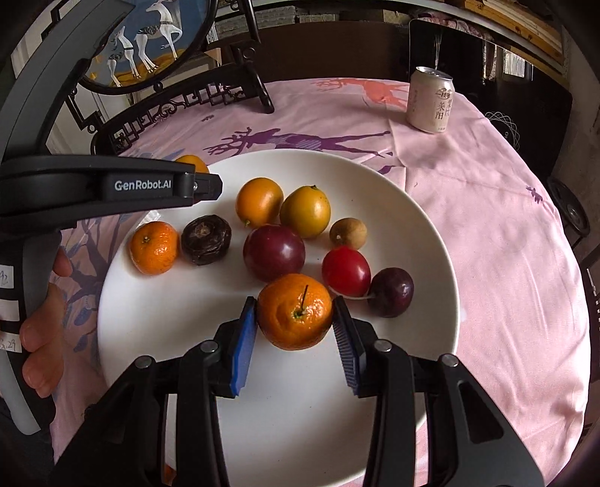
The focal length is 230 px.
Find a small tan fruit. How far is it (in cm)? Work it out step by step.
Location: (348, 232)
Endpoints: (330, 230), (367, 235)
Size in pixels = sqrt((367 - 330)^2 + (235 - 230)^2) = 37 px
Real size ≈ 2.5 cm
Depth = focal length * real size / size in pixels = 230 * 2.5 / 37 = 15.5 cm
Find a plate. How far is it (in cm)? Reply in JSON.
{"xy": [296, 426], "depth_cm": 10.3}
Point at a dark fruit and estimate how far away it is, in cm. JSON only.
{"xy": [392, 286], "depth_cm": 11.9}
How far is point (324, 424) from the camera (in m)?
0.101
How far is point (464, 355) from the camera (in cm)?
11.0
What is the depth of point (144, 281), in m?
0.166
